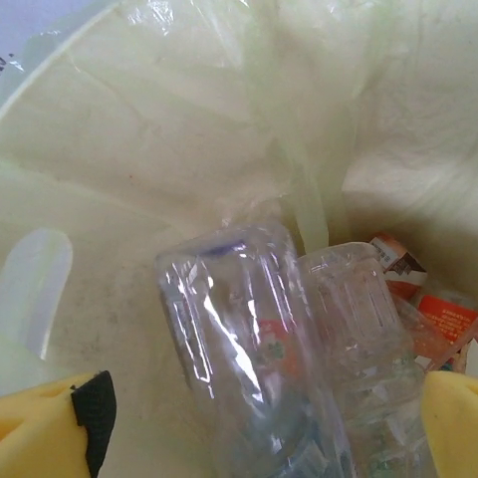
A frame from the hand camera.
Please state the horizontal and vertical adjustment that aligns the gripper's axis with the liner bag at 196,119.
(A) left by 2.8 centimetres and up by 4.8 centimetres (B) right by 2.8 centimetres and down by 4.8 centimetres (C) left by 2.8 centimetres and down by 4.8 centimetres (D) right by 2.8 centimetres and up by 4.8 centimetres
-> (A)
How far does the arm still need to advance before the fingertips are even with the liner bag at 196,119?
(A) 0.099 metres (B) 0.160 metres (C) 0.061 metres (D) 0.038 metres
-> (A)
